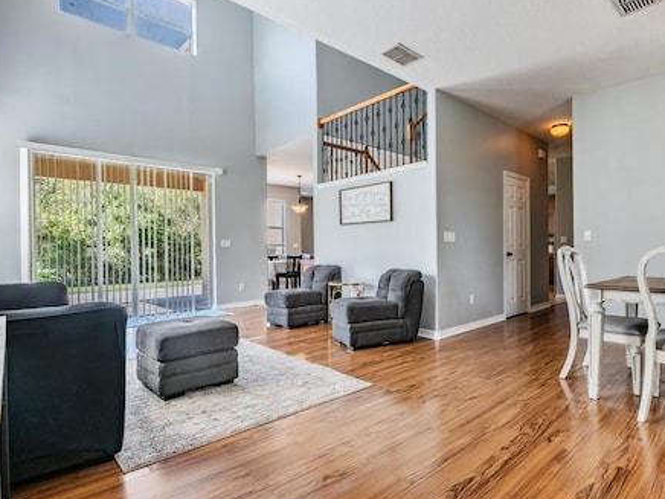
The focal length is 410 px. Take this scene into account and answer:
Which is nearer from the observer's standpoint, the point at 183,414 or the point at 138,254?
the point at 183,414

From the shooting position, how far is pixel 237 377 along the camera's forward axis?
3.26 meters

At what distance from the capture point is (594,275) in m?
4.32

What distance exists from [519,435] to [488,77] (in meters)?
3.55

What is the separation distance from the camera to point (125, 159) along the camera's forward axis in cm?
660

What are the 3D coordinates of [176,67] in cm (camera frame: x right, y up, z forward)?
(-255, 304, 726)

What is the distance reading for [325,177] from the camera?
6.30 meters

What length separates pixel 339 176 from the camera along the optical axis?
6298mm

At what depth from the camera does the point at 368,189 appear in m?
5.40

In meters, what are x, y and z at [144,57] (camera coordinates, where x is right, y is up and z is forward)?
(-2.94, 3.06, 6.98)

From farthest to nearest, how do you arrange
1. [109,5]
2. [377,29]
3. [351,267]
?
[109,5], [351,267], [377,29]

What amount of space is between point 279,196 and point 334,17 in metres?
9.01

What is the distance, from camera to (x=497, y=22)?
3.12 meters

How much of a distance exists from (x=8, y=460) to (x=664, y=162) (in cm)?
540

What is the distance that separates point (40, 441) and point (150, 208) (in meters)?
5.24

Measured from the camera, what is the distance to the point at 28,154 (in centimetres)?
592

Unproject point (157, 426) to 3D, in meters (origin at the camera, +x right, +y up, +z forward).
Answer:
(-0.99, -1.03, 2.49)

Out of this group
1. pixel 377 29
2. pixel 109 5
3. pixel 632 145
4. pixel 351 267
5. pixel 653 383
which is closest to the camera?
pixel 653 383

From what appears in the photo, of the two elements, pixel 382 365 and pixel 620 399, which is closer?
pixel 620 399

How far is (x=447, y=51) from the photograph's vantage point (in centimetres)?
366

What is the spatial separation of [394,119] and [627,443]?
195 inches

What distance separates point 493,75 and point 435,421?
3.51 m

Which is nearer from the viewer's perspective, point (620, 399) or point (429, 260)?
point (620, 399)
